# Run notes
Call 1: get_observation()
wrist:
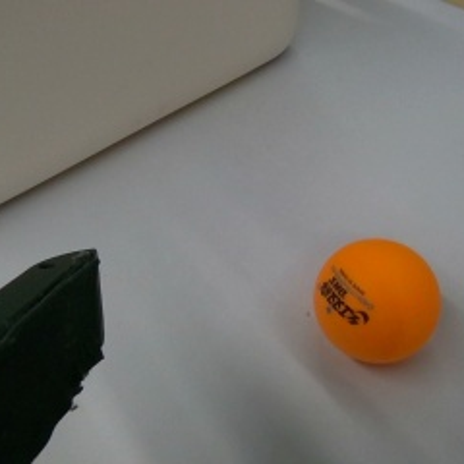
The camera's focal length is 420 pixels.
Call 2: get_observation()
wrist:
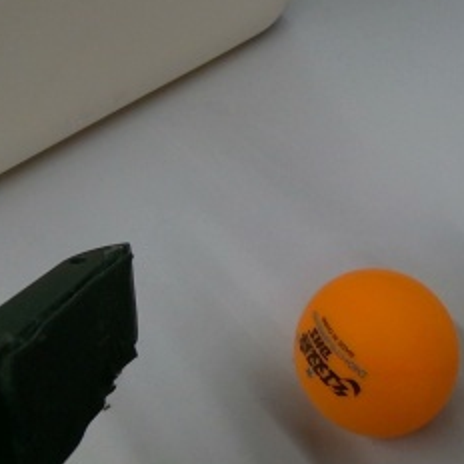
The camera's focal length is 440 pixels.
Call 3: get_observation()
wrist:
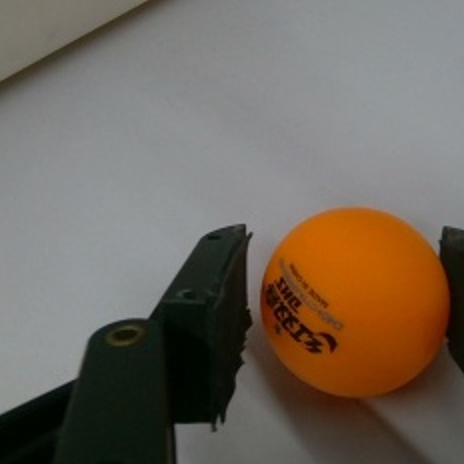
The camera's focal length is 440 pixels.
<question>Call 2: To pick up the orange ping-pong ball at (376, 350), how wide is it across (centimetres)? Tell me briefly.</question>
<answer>3.8 cm</answer>
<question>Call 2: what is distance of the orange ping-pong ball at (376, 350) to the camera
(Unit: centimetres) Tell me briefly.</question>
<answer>About 9.2 cm from the camera.</answer>
